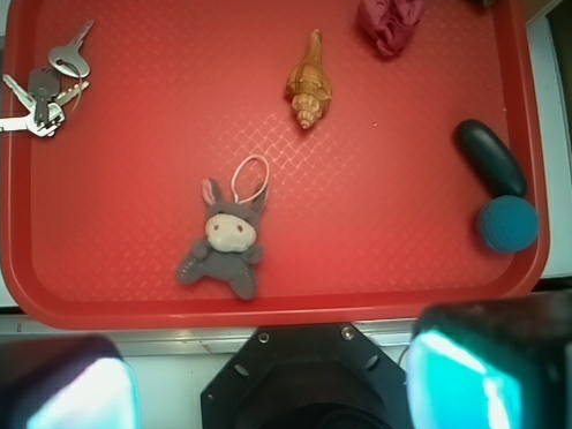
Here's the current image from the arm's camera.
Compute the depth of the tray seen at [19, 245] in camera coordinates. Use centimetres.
The estimated depth of the tray seen at [19, 245] from the camera is 26.5 cm.
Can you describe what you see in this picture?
I see several small items spread out on a red surface, including a grey plush animal, a bunch of keys, a spiral shell, a blue ball, a dark oblong object and something crumpled and pinkish-red.
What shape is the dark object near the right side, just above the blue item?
A rounded, elongated oval
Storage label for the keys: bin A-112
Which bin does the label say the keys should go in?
A-112
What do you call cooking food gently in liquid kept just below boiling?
Simmering
